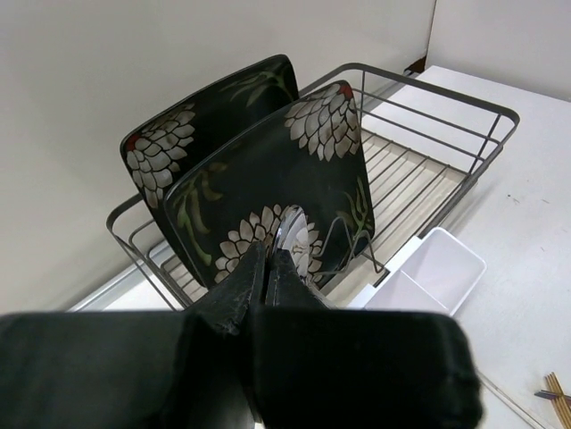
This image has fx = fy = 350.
Of point x=508, y=172 and point x=96, y=215, the lower depth value goes to point x=96, y=215.
Point x=13, y=46 lies at roughly 11.5 in from the camera.
Comparing point x=324, y=37 and point x=191, y=22, the smaller distance from the camera belongs to point x=191, y=22.
The direct distance between point x=324, y=37 and point x=13, y=46 works out to 15.9 in.
Measured from the camera, the closer of point x=82, y=267 and point x=368, y=13 is point x=82, y=267.
Measured in 3D, the distance from point x=508, y=172 to point x=368, y=13 is 13.5 in.
